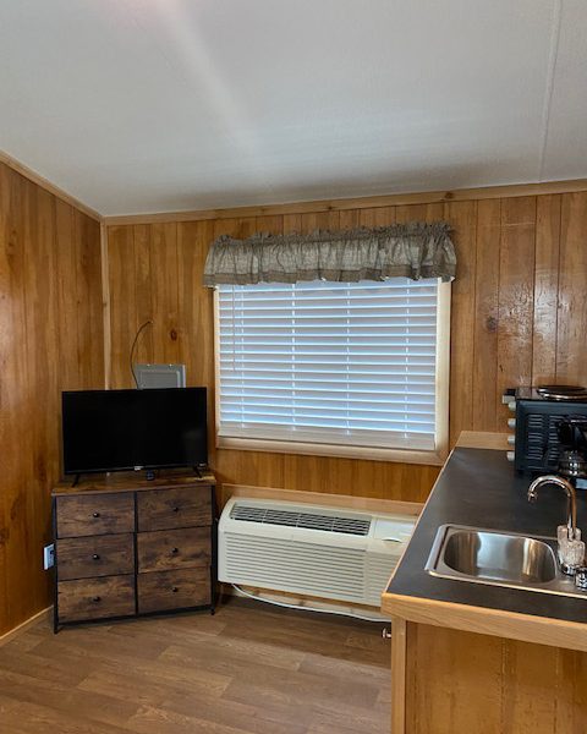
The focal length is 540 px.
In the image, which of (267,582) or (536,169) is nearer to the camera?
(536,169)

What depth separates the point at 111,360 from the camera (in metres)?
3.50

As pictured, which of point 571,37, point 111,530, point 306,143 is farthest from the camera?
point 111,530

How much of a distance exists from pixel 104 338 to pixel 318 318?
143 cm

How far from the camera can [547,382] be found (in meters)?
2.65

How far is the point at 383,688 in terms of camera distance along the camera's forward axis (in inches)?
94.7

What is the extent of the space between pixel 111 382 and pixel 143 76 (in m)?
2.04

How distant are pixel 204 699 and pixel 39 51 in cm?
262

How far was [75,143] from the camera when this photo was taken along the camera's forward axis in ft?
8.29

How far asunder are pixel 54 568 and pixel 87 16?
2.59 meters

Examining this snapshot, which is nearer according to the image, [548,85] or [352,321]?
[548,85]

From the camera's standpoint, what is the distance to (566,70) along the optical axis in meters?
1.76

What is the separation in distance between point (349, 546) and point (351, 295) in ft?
4.40

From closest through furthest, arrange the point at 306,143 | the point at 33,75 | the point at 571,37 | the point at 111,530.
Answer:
1. the point at 571,37
2. the point at 33,75
3. the point at 306,143
4. the point at 111,530

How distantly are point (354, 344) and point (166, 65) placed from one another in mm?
1644

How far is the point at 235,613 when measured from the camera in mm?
3070

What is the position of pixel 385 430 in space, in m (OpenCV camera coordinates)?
(0.51, 0.35, 2.97)

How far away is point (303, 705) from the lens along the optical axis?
2299 millimetres

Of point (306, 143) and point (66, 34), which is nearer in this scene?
point (66, 34)

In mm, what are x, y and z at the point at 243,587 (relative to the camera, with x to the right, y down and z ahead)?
(-297, 1325, 3238)

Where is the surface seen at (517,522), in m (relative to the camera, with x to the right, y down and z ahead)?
(0.71, 0.50, 1.71)

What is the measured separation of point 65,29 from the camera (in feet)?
5.73

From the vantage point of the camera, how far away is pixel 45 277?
119 inches
